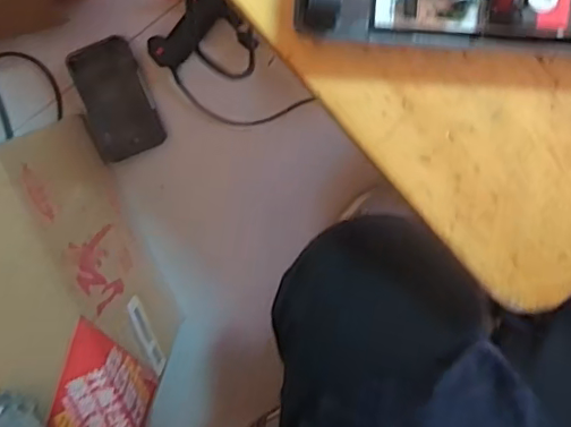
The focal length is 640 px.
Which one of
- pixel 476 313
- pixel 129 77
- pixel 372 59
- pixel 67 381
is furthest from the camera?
pixel 129 77

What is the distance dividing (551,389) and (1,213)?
465 mm

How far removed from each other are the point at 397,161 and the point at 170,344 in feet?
2.162

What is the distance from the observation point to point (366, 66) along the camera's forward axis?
27.8 cm

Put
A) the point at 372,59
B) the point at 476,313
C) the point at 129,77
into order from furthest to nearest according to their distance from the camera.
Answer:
the point at 129,77 > the point at 476,313 > the point at 372,59

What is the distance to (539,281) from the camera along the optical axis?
0.985ft

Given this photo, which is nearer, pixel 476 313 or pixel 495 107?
pixel 495 107

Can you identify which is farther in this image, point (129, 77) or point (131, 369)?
point (129, 77)

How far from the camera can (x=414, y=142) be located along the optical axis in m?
0.287

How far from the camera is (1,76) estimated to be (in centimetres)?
82.3

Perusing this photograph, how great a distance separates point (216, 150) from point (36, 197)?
30.3 cm

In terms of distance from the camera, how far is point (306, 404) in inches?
15.39

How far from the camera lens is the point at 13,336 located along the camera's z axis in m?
0.589

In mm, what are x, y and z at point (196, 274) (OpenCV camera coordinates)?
(-123, 81, 891)

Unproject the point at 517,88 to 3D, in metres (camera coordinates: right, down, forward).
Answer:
(0.103, -0.056, 0.279)

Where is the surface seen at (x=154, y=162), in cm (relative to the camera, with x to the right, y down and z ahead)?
(-17.5, -7.0, 84.6)

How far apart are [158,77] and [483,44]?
60.3 cm

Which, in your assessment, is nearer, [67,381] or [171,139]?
[67,381]

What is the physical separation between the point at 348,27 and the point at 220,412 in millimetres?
722

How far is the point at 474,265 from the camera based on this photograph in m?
0.301

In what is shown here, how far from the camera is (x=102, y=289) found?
0.672 metres

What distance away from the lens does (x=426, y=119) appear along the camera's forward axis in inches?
11.16

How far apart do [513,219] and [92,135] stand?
64.5 centimetres
